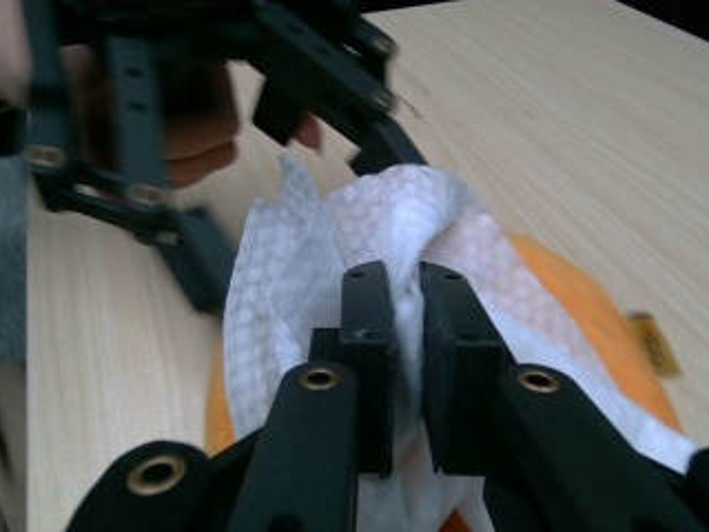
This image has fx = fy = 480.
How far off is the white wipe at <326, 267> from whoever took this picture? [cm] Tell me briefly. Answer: The white wipe at <326, 267> appears at a camera distance of 10.5 centimetres.
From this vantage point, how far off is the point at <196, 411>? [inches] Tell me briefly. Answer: Along the camera's viewing axis, the point at <196, 411> is 7.6 inches out.
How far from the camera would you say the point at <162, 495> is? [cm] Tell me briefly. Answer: The point at <162, 495> sits 5.2 centimetres from the camera.
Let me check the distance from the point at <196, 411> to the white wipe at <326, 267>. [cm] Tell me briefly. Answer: Between the point at <196, 411> and the white wipe at <326, 267>, the distance is 12.1 centimetres.
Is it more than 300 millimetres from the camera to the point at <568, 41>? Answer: yes
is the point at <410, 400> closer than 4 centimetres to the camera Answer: no
